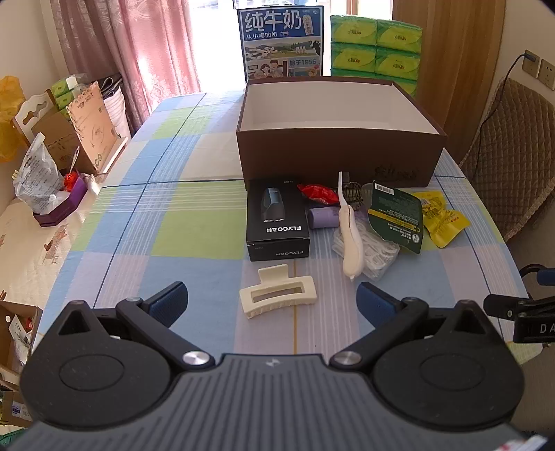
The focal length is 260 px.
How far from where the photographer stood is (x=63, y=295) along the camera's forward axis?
300 millimetres

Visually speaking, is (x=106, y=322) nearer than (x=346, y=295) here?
Yes

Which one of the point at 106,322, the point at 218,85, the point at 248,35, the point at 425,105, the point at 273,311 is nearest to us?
the point at 106,322

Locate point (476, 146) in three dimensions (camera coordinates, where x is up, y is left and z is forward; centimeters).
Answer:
(29.7, -81.4, 76.5)

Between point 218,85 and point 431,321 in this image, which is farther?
point 218,85

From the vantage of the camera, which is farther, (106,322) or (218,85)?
(218,85)

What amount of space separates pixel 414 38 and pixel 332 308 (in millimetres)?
716

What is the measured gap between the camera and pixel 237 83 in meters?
1.51

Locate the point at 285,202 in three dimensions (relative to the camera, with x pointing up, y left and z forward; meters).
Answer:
(0.024, -0.018, 0.354)

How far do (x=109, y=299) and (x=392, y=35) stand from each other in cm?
86.2

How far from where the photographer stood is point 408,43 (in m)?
0.52

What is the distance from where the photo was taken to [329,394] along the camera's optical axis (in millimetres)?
47

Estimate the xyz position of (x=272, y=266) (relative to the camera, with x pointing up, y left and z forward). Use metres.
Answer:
(-0.057, 0.001, 0.318)

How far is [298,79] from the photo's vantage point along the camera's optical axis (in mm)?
502

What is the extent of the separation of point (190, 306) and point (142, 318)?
245mm

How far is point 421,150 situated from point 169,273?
0.43m

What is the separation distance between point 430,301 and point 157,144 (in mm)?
640

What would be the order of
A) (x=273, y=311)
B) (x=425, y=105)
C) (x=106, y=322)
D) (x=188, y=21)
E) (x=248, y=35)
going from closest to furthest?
1. (x=106, y=322)
2. (x=273, y=311)
3. (x=248, y=35)
4. (x=425, y=105)
5. (x=188, y=21)

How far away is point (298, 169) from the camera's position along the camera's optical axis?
1.275 feet

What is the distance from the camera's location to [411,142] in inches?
13.71

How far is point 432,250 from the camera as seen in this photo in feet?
1.10

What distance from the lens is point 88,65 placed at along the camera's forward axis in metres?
1.20

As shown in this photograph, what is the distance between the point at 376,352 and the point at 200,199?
0.41 m
